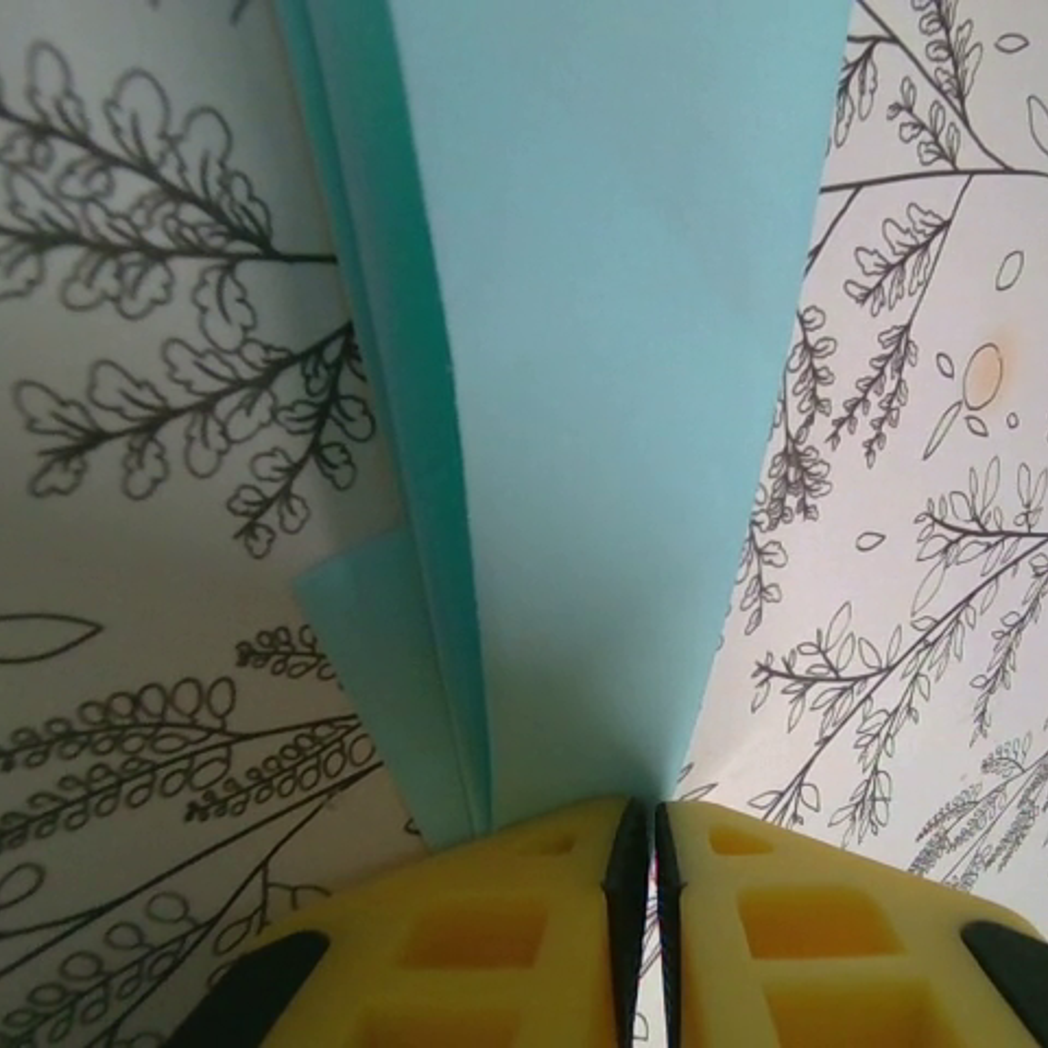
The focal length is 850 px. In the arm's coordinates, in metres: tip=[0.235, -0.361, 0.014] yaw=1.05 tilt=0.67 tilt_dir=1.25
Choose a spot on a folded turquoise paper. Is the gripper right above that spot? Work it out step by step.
Folded turquoise paper: at (599, 328)
Where the gripper would land: (634, 828)
Gap right in the picture ≈ -0.006 m
Gap up in the picture ≈ 0.055 m
Picture right, in the arm's axes = (cos(yaw), sin(yaw)) = (cos(1.05), sin(1.05)) = (0.498, 0.867)
Picture up, in the arm's axes = (-sin(yaw), cos(yaw)) = (-0.867, 0.498)
Move = gap right · picture right + gap up · picture up = -0.006 · (0.498, 0.867) + 0.055 · (-0.867, 0.498) = (-0.051, 0.022) m
New position = tip + move = (0.235, -0.361) + (-0.051, 0.022) = (0.184, -0.339) m
Distance to move = √((-0.051)² + 0.022²) = 0.056 m
Lined up (within 0.02 m)? 0.056 ≥ 0.02, so no
